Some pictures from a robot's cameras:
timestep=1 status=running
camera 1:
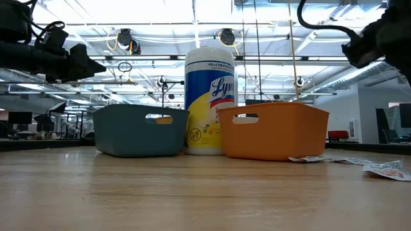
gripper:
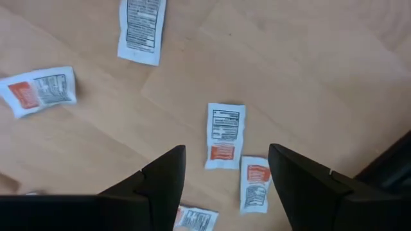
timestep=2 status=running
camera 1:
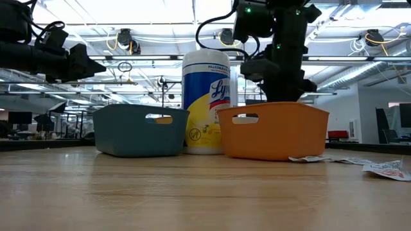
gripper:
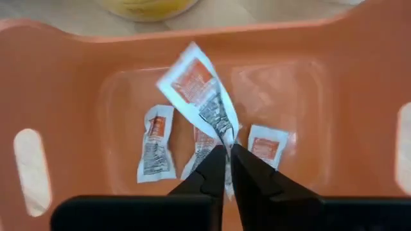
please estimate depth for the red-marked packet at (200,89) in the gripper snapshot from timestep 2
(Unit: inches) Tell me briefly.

Roughly 4.2 in.

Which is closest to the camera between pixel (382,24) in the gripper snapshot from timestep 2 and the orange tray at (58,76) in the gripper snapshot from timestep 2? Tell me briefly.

Pixel (382,24) in the gripper snapshot from timestep 2 is nearer.

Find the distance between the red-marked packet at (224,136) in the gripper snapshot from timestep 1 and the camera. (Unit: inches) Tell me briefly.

Looks like 7.0 in.

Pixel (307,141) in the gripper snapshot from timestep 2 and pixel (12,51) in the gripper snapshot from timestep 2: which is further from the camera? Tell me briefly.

It's pixel (307,141) in the gripper snapshot from timestep 2.

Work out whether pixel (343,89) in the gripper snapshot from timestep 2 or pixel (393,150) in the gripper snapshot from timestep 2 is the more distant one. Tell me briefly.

The more distant is pixel (343,89) in the gripper snapshot from timestep 2.

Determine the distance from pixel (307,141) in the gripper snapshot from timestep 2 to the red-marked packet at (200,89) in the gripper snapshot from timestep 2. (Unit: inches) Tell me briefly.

About 4.1 in, straight-line.

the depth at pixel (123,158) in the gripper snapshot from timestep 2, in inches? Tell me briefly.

Approximately 6.6 in.

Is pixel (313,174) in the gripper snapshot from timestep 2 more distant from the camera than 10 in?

no

